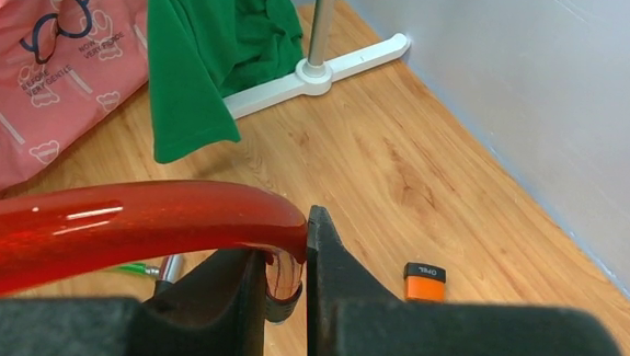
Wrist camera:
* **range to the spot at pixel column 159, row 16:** 373 mm.
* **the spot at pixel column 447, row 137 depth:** 708 mm.
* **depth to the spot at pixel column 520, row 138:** 645 mm.
